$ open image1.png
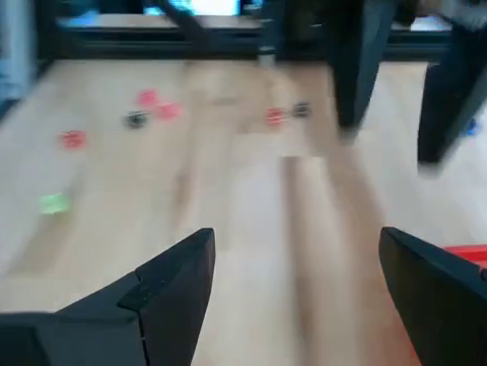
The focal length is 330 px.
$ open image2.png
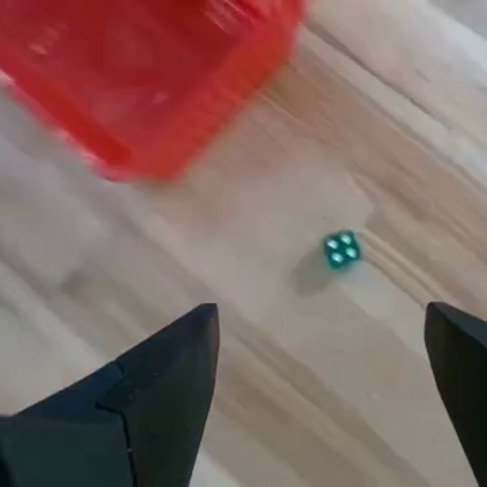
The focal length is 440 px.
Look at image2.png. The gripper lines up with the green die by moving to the right.
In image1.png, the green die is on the left.
